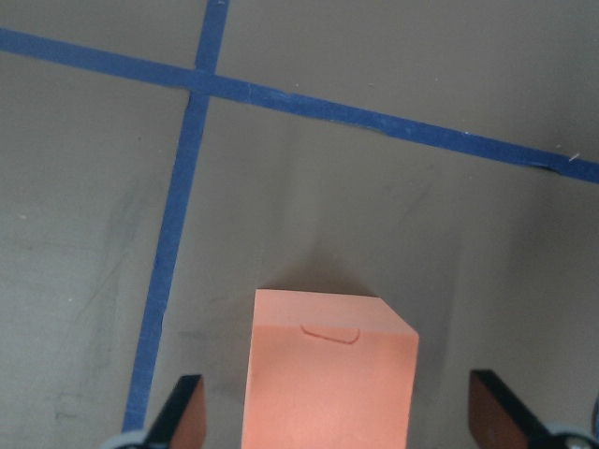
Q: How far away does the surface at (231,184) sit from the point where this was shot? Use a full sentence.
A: In camera coordinates, the surface at (231,184) has a depth of 20.6 cm.
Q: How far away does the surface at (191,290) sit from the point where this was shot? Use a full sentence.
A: In camera coordinates, the surface at (191,290) has a depth of 20.9 cm.
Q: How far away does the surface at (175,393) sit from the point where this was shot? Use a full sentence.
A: In camera coordinates, the surface at (175,393) has a depth of 13.1 cm.
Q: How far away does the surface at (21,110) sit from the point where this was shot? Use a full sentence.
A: In camera coordinates, the surface at (21,110) has a depth of 19.8 cm.
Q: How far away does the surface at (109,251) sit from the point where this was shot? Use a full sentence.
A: In camera coordinates, the surface at (109,251) has a depth of 20.5 cm.
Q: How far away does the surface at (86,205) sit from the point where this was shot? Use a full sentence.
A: In camera coordinates, the surface at (86,205) has a depth of 20.3 cm.
